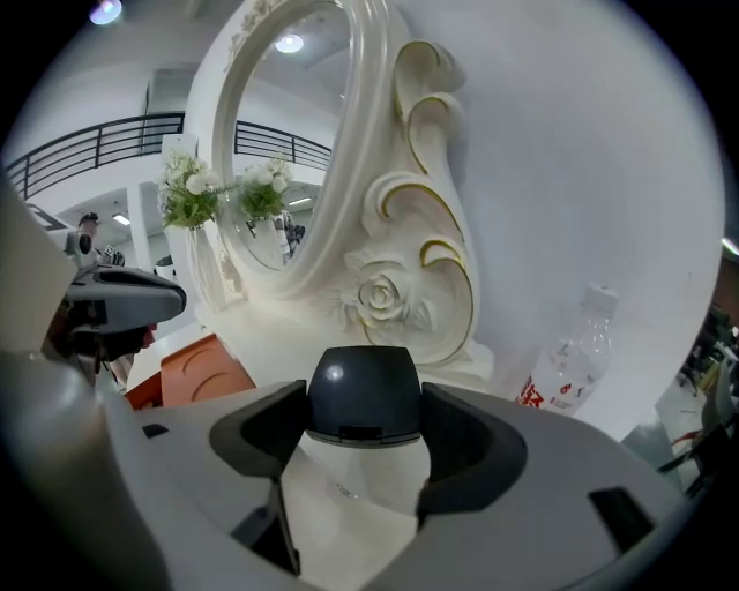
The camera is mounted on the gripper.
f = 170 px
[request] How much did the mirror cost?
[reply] Can't tell from the photo.
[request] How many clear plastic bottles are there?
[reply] There is one clear plastic bottle.
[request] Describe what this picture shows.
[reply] A fisheye view from a gripper shows a white dressing table with an ornate oval mirror trimmed in gold, white flowers in a vase, an orange-brown box and a clear plastic bottle, with a black-railed balcony in the background.
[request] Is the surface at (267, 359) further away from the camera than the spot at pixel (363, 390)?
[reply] yes
